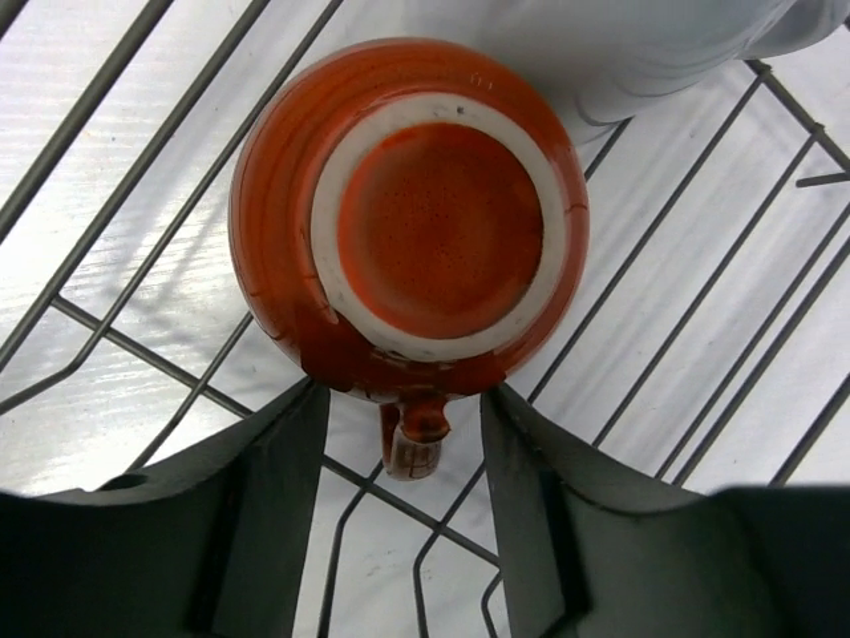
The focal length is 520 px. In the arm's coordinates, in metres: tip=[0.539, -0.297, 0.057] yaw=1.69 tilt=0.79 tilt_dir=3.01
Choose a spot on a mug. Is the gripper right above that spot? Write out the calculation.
Mug: at (408, 196)
Going straight down, the gripper lands at: (402, 384)
Offset right in the picture ≈ -0.008 m
Offset up in the picture ≈ 0.047 m
Picture right, in the arm's axes = (cos(yaw), sin(yaw)) = (cos(1.69), sin(1.69)) = (-0.119, 0.993)
Picture up, in the arm's axes = (-sin(yaw), cos(yaw)) = (-0.993, -0.119)
Move = offset right × picture right + offset up × picture up = -0.008 × (-0.119, 0.993) + 0.047 × (-0.993, -0.119) = (-0.046, -0.014) m
Goal = tip + move = (0.539, -0.297) + (-0.046, -0.014) = (0.493, -0.311) m
Distance to move = √((-0.046)² + (-0.014)²) = 0.048 m
Lined up (within 0.02 m)? 0.048 ≥ 0.02, so no
